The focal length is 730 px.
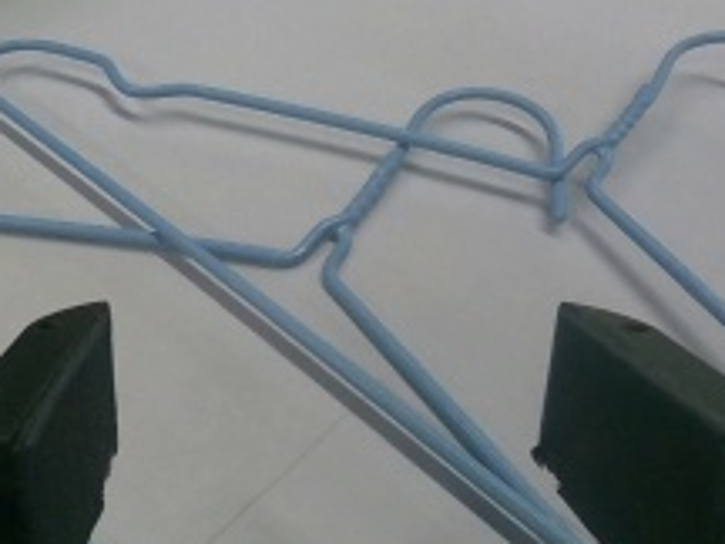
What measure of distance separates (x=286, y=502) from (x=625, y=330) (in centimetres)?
10.1

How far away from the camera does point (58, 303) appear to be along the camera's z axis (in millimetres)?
203

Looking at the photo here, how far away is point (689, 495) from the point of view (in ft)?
0.253

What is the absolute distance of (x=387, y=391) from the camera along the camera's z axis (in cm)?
19.1

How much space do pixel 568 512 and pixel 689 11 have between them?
0.230 metres

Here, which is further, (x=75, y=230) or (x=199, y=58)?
(x=199, y=58)

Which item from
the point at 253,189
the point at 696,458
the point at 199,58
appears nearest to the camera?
the point at 696,458

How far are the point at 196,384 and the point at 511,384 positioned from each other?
0.082 meters

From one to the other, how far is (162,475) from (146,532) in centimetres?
1.5

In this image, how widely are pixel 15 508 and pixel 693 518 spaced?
0.218 feet

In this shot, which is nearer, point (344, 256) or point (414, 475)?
point (414, 475)

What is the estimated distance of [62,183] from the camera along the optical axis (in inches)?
9.33

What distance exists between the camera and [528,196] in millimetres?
243

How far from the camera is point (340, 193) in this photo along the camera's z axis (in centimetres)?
24.0

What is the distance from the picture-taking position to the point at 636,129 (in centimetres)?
26.8

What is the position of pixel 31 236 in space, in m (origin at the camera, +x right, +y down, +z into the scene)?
(-0.105, -0.011, 0.220)

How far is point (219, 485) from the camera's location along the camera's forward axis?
170 mm

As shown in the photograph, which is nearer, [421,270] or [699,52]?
[421,270]

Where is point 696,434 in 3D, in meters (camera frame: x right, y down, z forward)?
(0.033, 0.016, 0.076)

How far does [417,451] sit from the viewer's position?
18.0 cm

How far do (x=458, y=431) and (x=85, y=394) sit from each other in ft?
0.391

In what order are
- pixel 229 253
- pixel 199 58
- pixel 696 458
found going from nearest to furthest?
pixel 696 458 → pixel 229 253 → pixel 199 58

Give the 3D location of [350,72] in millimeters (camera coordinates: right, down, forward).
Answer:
(-6, -75, 284)
